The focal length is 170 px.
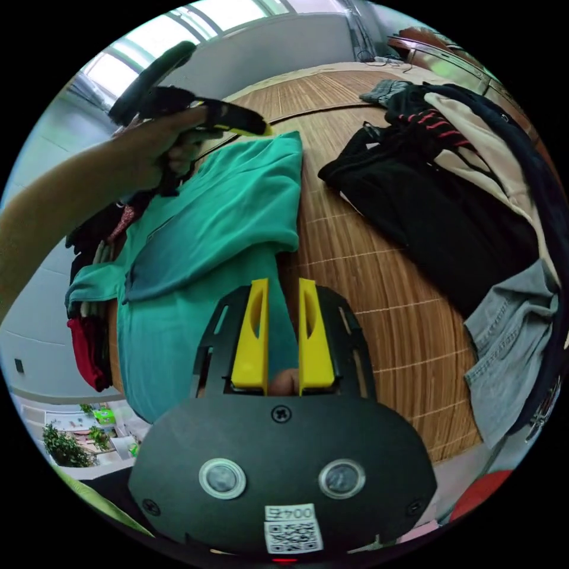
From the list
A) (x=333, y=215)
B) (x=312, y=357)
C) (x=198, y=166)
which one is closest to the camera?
(x=312, y=357)

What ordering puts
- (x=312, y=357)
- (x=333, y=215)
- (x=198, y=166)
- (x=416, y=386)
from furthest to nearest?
(x=198, y=166), (x=333, y=215), (x=416, y=386), (x=312, y=357)

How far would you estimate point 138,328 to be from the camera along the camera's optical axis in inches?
11.64

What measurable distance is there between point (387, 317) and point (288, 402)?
155 mm

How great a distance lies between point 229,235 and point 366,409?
244 mm

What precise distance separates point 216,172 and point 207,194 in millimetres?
68

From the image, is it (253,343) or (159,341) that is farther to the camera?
(159,341)

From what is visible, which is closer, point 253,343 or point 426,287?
point 253,343

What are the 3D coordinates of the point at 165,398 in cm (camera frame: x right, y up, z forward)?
(-23.6, -21.5, 23.0)

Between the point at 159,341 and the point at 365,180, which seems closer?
the point at 365,180

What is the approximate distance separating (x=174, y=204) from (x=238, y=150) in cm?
20.5

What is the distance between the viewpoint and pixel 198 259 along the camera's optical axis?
24.9cm

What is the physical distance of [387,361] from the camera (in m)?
0.148

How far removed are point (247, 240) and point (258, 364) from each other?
0.156 metres

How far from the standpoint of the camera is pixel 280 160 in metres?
0.216

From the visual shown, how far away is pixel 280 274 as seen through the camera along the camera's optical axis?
8.28 inches

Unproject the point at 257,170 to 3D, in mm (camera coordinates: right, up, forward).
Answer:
(-49, 204, 242)

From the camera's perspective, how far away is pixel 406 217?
0.509 ft

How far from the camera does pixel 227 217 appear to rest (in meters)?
0.237

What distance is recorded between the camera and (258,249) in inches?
7.66

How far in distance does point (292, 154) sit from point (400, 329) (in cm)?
29.5

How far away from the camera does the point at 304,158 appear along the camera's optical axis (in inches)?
9.38

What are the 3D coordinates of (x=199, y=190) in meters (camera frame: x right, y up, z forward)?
(-0.193, 0.220, 0.302)
